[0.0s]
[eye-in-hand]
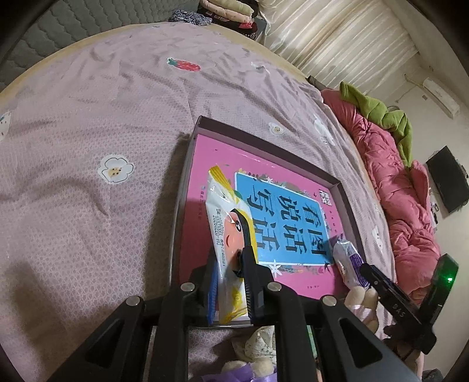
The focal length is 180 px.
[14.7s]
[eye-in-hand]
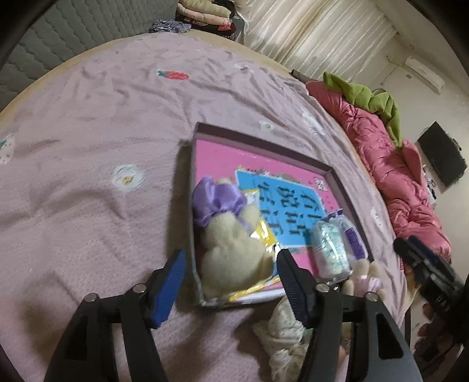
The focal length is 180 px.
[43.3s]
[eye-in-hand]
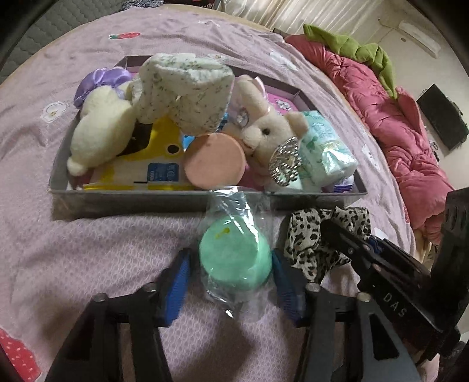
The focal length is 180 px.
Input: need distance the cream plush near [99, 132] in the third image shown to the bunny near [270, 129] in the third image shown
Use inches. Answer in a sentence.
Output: Taking depth into account, the cream plush near [99, 132] in the third image shown and the bunny near [270, 129] in the third image shown are 4.1 inches apart.
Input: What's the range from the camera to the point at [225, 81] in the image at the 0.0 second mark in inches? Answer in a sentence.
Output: The point at [225, 81] in the image at the 0.0 second mark lies at roughly 12.4 inches from the camera.
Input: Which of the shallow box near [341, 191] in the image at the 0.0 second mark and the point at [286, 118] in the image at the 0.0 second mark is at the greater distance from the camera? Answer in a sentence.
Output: Given the shallow box near [341, 191] in the image at the 0.0 second mark and the point at [286, 118] in the image at the 0.0 second mark, the farther one from the lens is the point at [286, 118] in the image at the 0.0 second mark.
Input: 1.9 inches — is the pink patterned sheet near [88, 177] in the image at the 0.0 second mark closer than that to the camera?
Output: no
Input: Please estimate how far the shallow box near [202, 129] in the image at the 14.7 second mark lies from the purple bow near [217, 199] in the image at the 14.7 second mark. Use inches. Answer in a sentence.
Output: The shallow box near [202, 129] in the image at the 14.7 second mark and the purple bow near [217, 199] in the image at the 14.7 second mark sit about 5.6 inches from each other.
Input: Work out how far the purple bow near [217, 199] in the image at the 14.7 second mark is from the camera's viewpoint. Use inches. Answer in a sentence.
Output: As far as I can tell, the purple bow near [217, 199] in the image at the 14.7 second mark is 5.7 inches from the camera.
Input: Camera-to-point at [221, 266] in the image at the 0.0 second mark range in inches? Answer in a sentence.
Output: Looking through the camera, the point at [221, 266] in the image at the 0.0 second mark is about 4.1 inches away.
